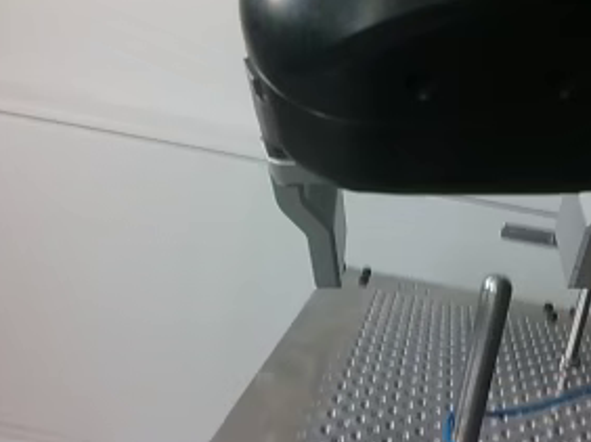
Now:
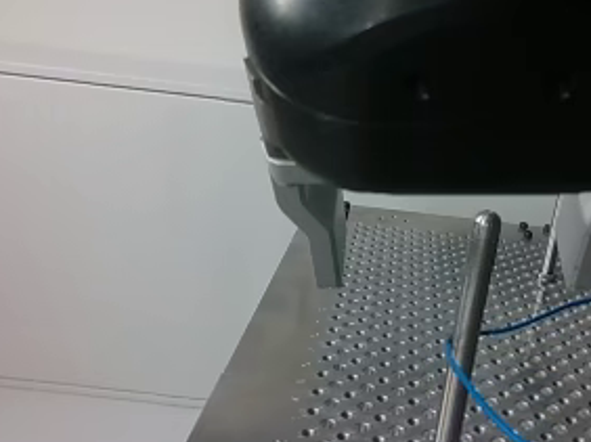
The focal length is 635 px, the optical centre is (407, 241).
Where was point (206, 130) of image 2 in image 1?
[239, 191]
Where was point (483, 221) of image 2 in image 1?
[492, 286]
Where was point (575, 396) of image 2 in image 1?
out of view
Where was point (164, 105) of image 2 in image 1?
[201, 164]
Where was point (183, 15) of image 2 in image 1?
[228, 81]
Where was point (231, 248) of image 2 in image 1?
[252, 309]
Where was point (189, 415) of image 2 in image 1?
out of view
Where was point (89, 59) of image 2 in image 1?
[134, 116]
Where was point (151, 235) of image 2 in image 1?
[175, 291]
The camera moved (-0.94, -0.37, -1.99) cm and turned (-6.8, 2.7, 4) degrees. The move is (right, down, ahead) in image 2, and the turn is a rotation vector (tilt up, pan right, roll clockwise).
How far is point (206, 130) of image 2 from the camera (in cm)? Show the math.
In image 1: (239, 191)
Lens distortion: small
Without the rotation = (239, 191) rotated by (6.8, -2.7, -4) degrees = (198, 126)
Shift in x = 198 - 206 = -8 px, too small to triangulate
Depth ≈ 120.0 cm
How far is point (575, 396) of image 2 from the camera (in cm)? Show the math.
In image 1: out of view, so can't triangulate
Depth ≈ 43.4 cm
